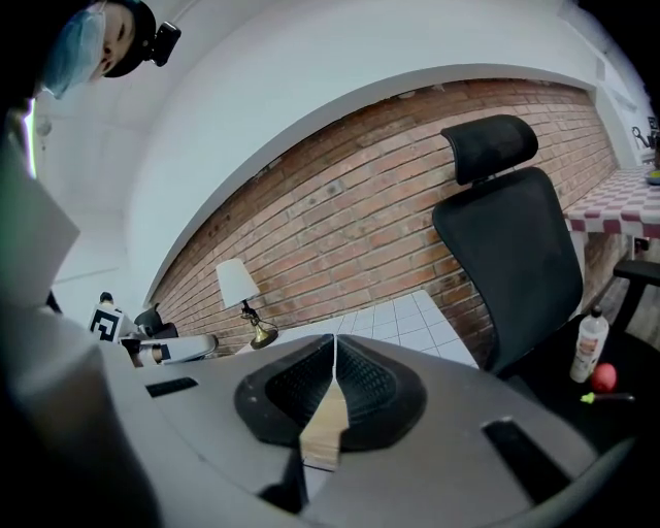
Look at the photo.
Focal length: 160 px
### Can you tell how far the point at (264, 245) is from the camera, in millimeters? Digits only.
666

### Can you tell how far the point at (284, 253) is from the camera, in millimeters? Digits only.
642

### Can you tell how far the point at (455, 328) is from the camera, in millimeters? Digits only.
495

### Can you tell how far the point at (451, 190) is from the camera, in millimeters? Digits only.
431

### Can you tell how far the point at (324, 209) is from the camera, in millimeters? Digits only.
566

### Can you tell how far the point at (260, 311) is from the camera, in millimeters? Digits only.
738

